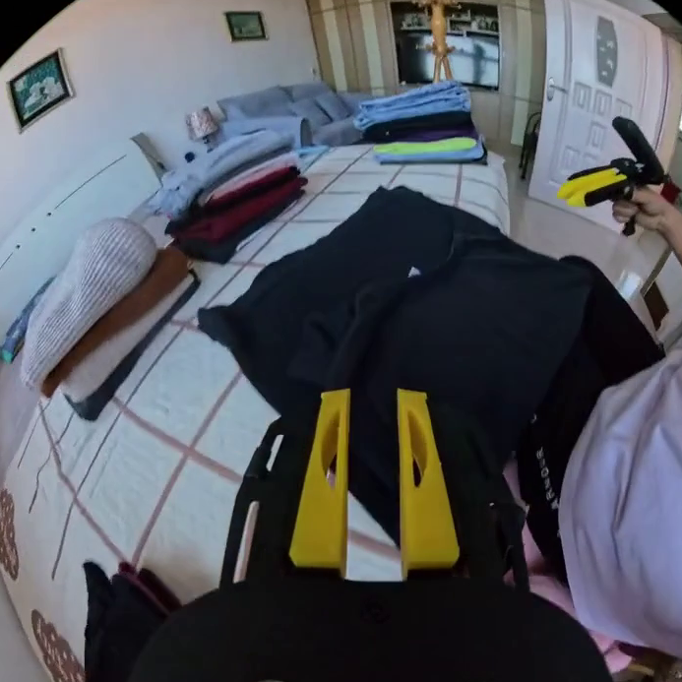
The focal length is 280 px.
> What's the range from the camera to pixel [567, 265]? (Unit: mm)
approximately 472 millimeters
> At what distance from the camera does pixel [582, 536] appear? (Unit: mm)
approximately 197 millimeters
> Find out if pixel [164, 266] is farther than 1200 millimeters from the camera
no
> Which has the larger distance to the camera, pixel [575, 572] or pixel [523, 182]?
pixel [523, 182]
